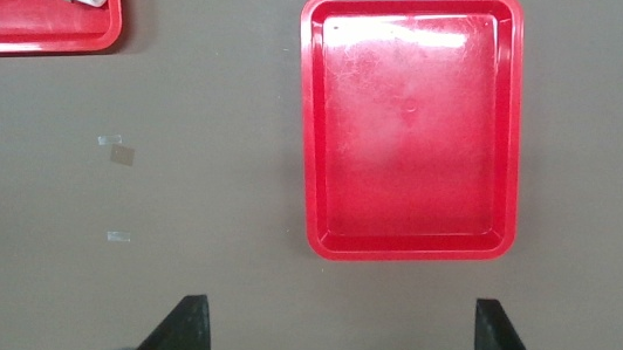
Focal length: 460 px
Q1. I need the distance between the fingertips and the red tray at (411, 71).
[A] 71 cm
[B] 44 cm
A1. B

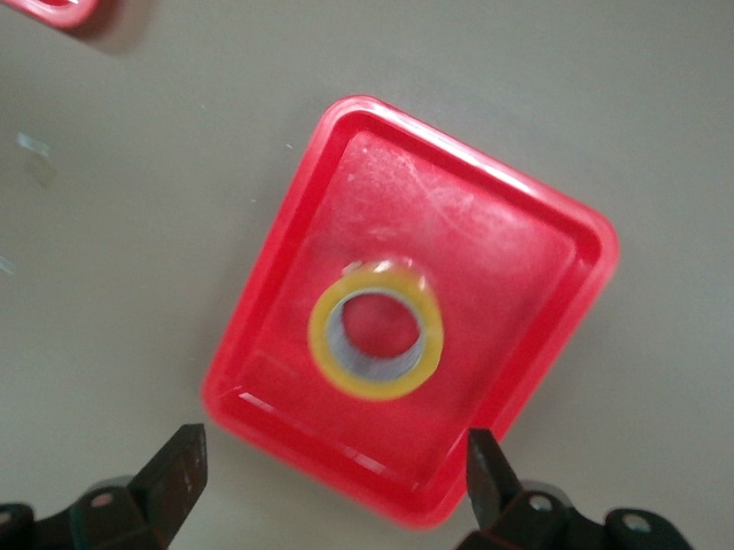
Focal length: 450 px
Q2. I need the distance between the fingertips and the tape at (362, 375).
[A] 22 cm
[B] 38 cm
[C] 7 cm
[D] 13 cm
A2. A

